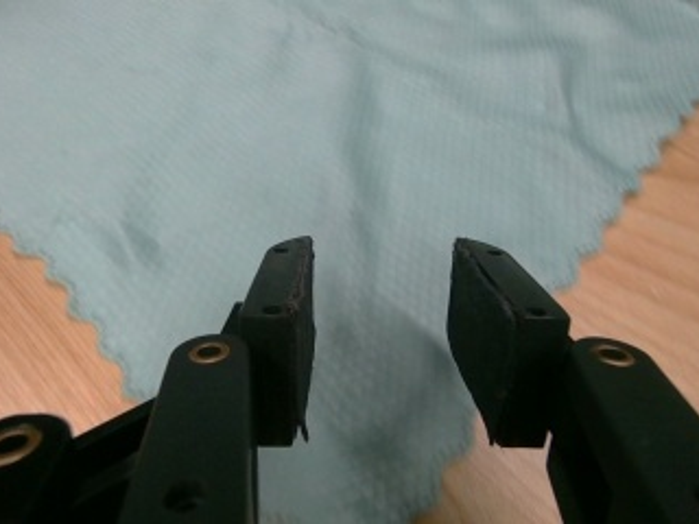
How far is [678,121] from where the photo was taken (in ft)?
0.528

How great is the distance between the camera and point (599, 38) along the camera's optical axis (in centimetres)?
18.5

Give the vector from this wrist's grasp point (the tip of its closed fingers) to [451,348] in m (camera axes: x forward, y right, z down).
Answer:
(-0.005, 0.015, 0.013)

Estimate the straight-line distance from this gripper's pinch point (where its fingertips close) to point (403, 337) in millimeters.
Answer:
15

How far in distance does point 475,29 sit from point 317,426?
6.37 inches

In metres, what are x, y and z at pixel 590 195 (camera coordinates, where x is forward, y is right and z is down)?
(0.143, 0.073, -0.020)

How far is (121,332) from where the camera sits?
118mm

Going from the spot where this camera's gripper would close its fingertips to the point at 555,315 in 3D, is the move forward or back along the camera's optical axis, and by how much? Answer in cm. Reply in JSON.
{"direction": "back", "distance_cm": 4.2}

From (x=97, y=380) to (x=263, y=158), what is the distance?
0.259 ft

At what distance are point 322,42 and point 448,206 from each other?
88 mm

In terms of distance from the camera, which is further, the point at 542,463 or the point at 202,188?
the point at 202,188

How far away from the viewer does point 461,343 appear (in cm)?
9.1

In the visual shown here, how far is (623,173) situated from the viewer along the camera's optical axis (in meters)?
0.148

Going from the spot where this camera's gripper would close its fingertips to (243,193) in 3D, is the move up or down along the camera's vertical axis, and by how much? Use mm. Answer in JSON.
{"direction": "up", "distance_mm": 27}

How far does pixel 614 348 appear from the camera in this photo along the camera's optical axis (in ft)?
0.226

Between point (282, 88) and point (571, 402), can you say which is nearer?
point (571, 402)

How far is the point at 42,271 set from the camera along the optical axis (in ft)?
0.417

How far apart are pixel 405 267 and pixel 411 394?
0.113ft

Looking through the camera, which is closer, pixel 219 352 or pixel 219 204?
pixel 219 352

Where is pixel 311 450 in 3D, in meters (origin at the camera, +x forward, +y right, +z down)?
(0.104, -0.008, 0.042)

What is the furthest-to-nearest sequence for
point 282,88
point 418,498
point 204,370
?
point 282,88 > point 418,498 > point 204,370

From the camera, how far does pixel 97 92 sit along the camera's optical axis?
0.165 meters

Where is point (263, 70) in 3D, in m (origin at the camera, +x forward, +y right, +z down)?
(0.172, -0.031, -0.070)

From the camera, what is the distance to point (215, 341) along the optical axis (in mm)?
70

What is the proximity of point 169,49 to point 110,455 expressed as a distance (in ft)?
0.530

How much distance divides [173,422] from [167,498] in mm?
10

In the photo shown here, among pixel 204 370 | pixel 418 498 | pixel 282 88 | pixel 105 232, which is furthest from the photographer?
pixel 282 88
